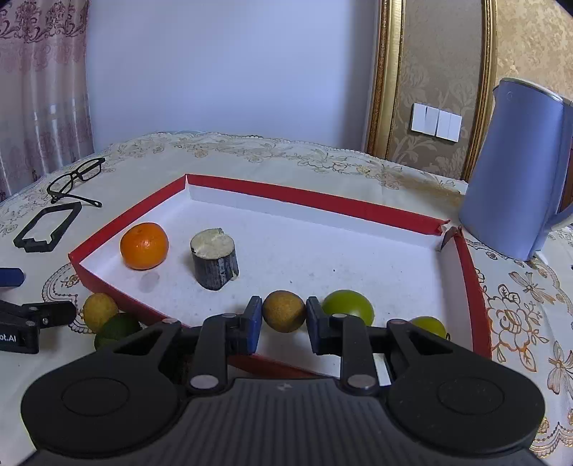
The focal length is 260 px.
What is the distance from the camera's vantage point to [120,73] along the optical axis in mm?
814

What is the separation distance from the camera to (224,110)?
861mm

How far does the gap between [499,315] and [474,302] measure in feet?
0.22

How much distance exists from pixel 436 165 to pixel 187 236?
0.80 meters

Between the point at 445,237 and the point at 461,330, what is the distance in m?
0.11

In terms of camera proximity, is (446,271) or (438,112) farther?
(438,112)

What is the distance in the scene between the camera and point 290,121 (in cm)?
84.9

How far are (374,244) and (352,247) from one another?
0.078 feet

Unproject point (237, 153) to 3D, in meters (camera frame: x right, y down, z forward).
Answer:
(-0.089, -0.166, 0.501)

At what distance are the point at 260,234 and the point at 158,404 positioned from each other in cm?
22.3

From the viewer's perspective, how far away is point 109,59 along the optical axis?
776 millimetres

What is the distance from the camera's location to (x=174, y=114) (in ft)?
2.93

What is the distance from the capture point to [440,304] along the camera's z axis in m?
0.19

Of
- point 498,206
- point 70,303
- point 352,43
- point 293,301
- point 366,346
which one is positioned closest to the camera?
point 366,346

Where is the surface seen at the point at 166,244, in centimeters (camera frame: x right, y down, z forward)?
(-10.1, 0.5, 21.8)

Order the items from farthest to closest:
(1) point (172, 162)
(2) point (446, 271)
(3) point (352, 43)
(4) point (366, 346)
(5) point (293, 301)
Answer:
(3) point (352, 43) > (1) point (172, 162) > (2) point (446, 271) > (5) point (293, 301) > (4) point (366, 346)

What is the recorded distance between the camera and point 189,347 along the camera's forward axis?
84 mm

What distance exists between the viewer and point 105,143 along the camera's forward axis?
99.1cm

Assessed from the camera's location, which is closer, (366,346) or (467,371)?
(467,371)

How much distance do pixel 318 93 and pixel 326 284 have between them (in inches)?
30.34

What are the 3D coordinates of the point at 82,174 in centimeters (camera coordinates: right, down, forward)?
(-35.2, -11.3, 36.4)

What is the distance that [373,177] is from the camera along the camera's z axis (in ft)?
1.42
